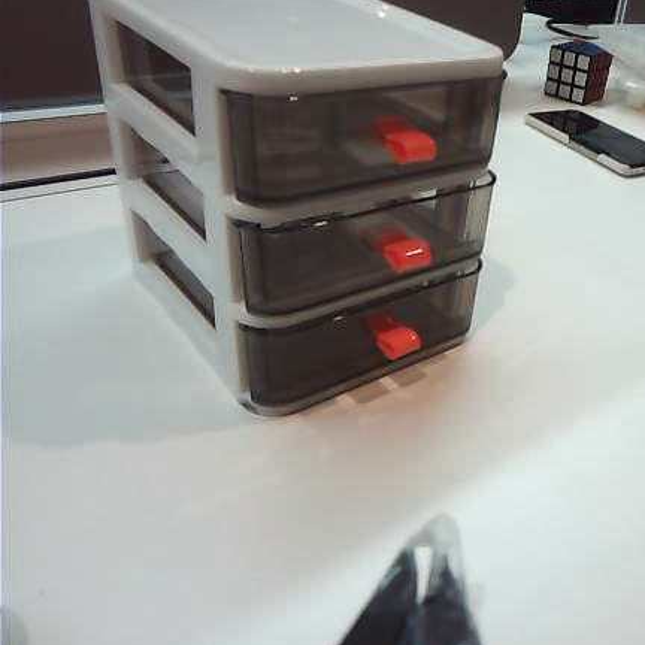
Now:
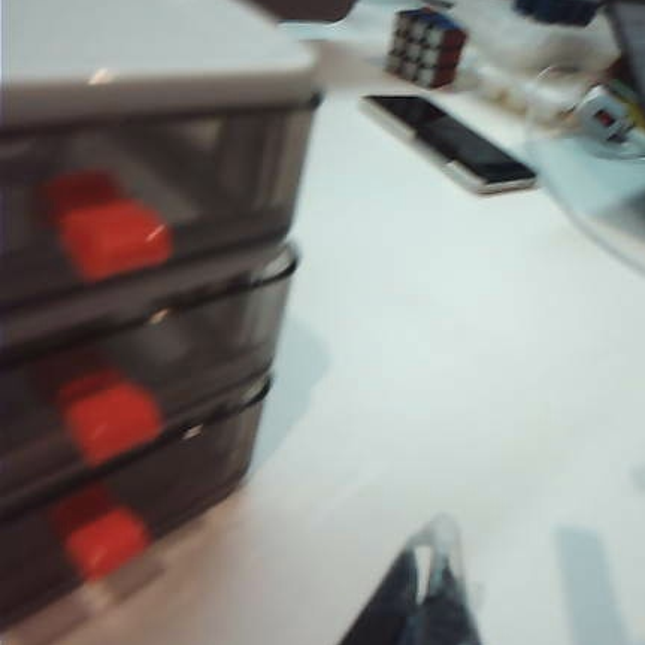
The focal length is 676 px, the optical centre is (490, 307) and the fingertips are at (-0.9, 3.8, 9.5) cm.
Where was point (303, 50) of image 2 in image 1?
[497, 48]
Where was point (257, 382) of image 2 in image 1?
[474, 261]
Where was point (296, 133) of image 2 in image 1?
[492, 98]
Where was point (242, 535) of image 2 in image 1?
[468, 364]
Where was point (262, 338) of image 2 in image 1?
[475, 237]
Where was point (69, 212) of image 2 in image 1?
[387, 134]
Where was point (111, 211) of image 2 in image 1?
[407, 132]
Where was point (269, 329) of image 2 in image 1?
[480, 226]
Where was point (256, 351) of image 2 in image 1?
[471, 244]
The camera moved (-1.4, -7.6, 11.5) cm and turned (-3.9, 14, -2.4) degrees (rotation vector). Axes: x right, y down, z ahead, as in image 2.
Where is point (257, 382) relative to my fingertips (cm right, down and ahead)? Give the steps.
Match in image 1: (474, 261)
Lens distortion: small
With the camera's turn undone = (474, 261) rotated by (3.9, -14, 2.4) degrees = (307, 207)
Shift in y = 207 - 382 = -175 px
Pixels from centre = 207 - 307 = -100 px
Depth = (focal length * move down - pixels from centre * move ahead) / shift = (676 * (-7.6) - (-100) * 11.5) / (-175) = (-5137.6 - (-1150)) / (-175) = -3987.6 / (-175) = 22.8 cm
Right of the camera = (x - centre x) * depth / focal length = (257 - 490) * 22.8 / 676 = -7.9 cm
Down from the camera = (y - centre y) * depth / focal length = (382 - 307) * 22.8 / 676 = 2.5 cm
Offset = (right, down, depth) - fingertips = (-7.9, 2.5, 22.8) - (-0.9, 3.8, 9.5) = (-7.0, -1.3, 13.3) cm
Between the fingers? no
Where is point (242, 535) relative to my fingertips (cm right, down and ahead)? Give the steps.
Match in image 1: (468, 364)
Lens distortion: small
With the camera's turn undone = (468, 364) rotated by (3.9, -14, 2.4) degrees = (297, 314)
Shift in y = 314 - 535 = -221 px
Pixels from centre = 314 - 307 = 7 px
Depth = (focal length * move down - pixels from centre * move ahead) / shift = (676 * (-7.6) - 7 * 11.5) / (-221) = (-5137.6 - 80.5) / (-221) = -5218.1 / (-221) = 23.6 cm
Right of the camera = (x - centre x) * depth / focal length = (242 - 490) * 23.6 / 676 = -8.7 cm
Down from the camera = (y - centre y) * depth / focal length = (535 - 307) * 23.6 / 676 = 8.0 cm
Offset = (right, down, depth) - fingertips = (-8.7, 8.0, 23.6) - (-0.9, 3.8, 9.5) = (-7.8, 4.2, 14.1) cm
Between the fingers? no
